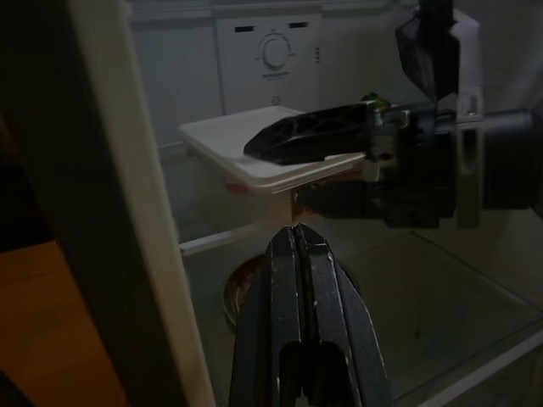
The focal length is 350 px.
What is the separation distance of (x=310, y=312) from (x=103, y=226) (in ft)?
0.293

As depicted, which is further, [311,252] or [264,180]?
[264,180]

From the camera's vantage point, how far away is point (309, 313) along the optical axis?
73 millimetres

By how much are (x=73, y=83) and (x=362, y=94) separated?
0.506m

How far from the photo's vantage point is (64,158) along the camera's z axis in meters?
0.113

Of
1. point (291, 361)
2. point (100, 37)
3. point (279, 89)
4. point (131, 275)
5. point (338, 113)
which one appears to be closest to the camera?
point (291, 361)

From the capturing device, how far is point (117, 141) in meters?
0.113

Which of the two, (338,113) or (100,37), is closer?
(100,37)

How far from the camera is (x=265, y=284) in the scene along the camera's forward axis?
0.262ft

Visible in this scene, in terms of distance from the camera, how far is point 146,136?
11.6 centimetres

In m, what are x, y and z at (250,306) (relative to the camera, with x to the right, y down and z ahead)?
(-0.006, 0.023, 0.078)

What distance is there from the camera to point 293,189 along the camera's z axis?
0.245 metres

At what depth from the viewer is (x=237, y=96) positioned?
48.5 centimetres

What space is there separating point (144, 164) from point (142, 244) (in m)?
0.032

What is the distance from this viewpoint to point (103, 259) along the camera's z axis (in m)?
0.133

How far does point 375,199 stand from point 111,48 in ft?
0.468

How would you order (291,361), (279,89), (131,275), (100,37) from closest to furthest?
1. (291,361)
2. (100,37)
3. (131,275)
4. (279,89)

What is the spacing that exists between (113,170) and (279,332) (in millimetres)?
83

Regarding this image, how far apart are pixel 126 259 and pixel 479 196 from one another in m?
0.152

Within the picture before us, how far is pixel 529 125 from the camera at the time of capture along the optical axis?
0.143 metres

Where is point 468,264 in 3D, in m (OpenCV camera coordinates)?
(0.282, 0.092, 0.506)

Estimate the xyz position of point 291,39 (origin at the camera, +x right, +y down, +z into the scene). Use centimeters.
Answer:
(2.2, -22.5, 48.0)

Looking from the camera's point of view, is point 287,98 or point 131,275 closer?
point 131,275
